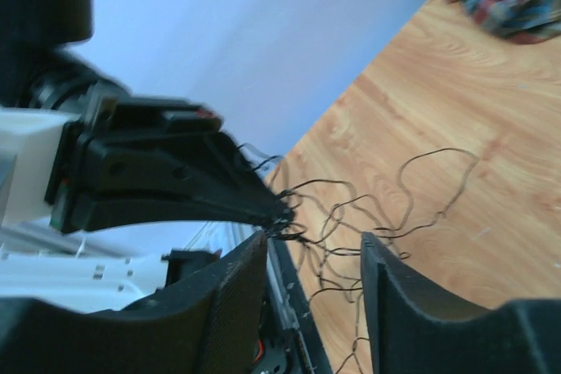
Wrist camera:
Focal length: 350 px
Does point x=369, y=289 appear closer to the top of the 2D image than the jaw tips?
no
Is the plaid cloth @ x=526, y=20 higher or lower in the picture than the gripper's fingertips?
higher
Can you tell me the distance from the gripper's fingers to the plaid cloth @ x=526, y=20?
398 millimeters
